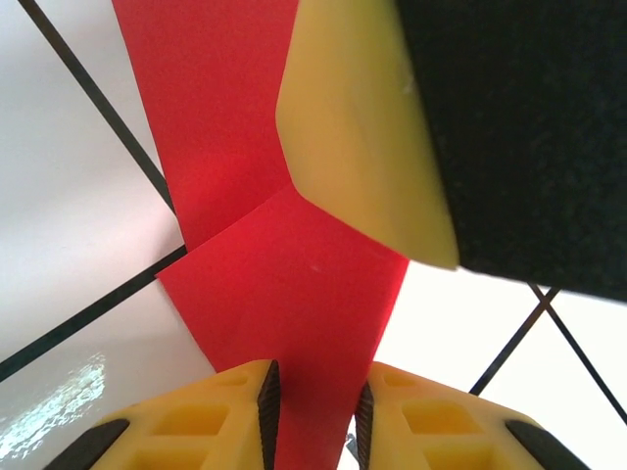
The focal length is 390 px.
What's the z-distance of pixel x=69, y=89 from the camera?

about 11.3 centimeters

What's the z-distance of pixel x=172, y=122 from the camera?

about 11.8 centimeters

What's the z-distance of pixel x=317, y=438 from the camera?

about 9.6 centimeters

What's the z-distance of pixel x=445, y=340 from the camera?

about 14.0 centimeters

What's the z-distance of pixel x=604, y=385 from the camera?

about 16.4 centimeters

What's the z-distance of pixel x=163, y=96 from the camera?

about 11.9 centimeters

